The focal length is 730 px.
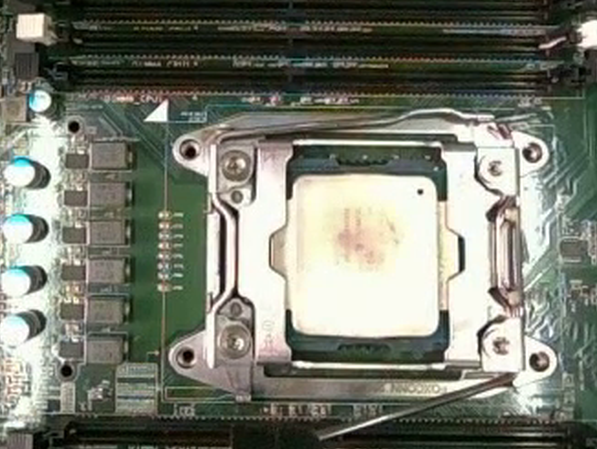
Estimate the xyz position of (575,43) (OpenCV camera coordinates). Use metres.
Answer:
(0.072, -0.048, 0.193)

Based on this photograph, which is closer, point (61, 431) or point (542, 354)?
point (61, 431)

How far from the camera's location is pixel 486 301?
0.198m

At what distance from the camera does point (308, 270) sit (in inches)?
7.59

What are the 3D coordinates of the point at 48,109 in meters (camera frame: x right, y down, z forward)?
(-0.067, -0.031, 0.187)

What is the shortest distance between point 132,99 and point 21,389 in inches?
3.31

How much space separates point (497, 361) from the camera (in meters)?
0.199

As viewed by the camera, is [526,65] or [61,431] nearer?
[61,431]

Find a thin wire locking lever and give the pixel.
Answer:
[423, 405]

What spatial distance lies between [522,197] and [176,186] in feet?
0.312

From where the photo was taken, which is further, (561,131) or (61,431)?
(561,131)

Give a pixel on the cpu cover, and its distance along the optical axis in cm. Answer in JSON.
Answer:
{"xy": [240, 237], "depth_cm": 19.4}

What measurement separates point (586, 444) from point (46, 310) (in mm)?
143

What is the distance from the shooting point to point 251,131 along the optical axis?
19.4cm

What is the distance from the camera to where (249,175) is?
0.193 meters

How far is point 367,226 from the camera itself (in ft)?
0.635

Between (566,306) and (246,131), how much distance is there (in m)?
0.099

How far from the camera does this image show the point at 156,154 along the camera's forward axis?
196mm

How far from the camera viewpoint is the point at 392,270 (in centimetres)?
19.4
